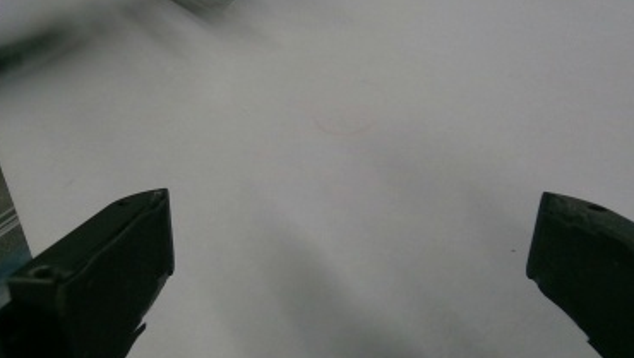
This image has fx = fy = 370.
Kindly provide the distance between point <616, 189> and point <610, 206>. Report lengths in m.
0.008 meters
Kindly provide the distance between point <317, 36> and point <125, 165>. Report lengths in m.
0.136 meters
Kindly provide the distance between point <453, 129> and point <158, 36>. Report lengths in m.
0.224 meters
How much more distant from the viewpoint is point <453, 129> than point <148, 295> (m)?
0.094 meters
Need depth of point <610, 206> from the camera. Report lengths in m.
0.134 meters
